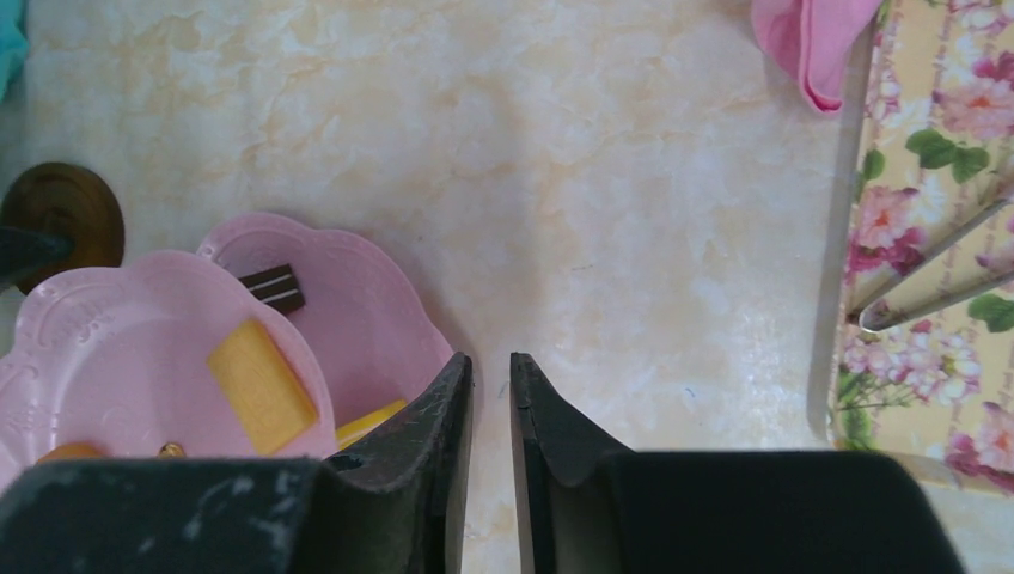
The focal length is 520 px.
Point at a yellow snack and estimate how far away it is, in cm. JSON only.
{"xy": [266, 394], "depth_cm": 23.1}
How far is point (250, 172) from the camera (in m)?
0.36
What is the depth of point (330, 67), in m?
0.34
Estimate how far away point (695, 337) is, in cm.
29.5
